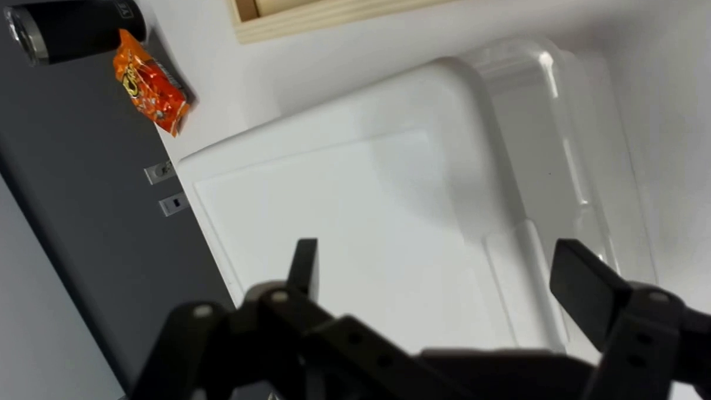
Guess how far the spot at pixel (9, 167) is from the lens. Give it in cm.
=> About 144.9 centimeters
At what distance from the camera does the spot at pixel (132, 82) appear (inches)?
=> About 24.4 inches
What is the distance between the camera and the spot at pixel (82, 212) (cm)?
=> About 157.3 centimeters
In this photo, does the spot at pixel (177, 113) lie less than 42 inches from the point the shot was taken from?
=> Yes
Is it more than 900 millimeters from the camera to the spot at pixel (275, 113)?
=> No
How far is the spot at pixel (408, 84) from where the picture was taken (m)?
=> About 0.181 meters
